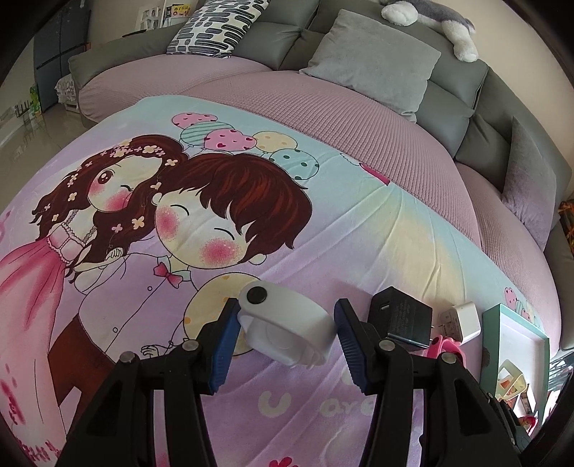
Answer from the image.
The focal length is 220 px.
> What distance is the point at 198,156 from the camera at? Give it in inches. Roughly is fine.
8 inches.
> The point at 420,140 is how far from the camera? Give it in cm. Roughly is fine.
45 centimeters.
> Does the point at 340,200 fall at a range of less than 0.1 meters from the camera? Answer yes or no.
No.
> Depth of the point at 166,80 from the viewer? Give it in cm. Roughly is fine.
42 centimeters.
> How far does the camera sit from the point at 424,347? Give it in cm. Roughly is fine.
14 centimeters.
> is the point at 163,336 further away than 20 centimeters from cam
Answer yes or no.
No.
